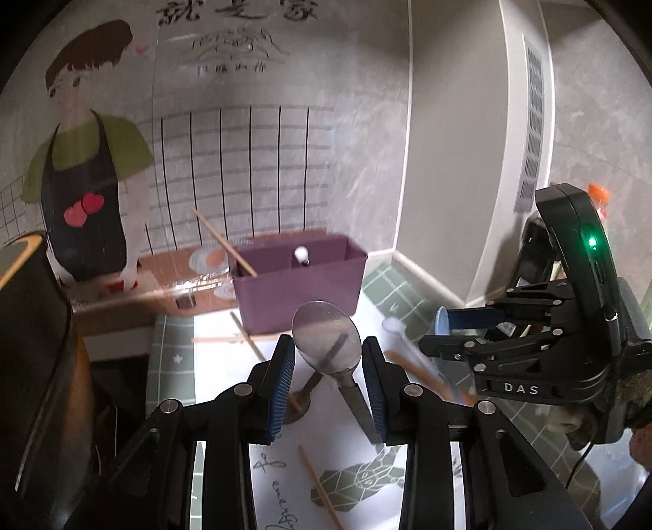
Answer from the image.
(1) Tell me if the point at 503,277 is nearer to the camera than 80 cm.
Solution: Yep
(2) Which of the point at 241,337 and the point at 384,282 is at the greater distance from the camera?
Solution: The point at 384,282
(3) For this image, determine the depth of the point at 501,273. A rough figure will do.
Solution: Approx. 34 cm
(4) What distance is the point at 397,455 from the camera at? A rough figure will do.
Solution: Approx. 20 cm
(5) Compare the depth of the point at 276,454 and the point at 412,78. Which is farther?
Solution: The point at 412,78
